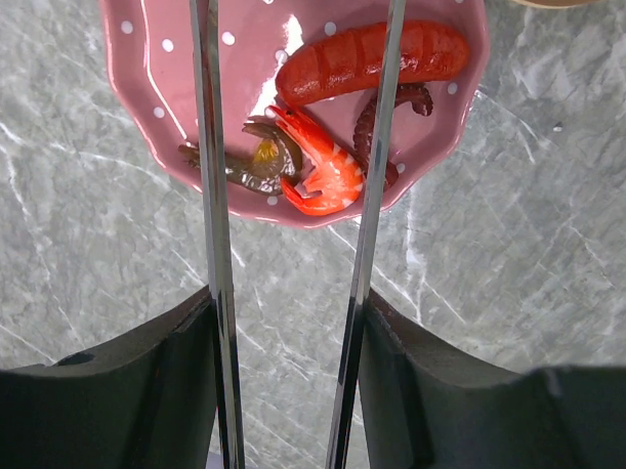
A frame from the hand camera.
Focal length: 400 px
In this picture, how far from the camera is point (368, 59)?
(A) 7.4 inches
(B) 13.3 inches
A
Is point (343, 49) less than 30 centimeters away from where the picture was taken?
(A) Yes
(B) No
A
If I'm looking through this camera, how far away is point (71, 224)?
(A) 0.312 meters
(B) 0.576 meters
A
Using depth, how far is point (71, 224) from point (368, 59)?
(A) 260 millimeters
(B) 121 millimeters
A
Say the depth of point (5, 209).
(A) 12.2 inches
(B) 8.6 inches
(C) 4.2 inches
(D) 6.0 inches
A
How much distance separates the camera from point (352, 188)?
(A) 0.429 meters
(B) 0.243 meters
B
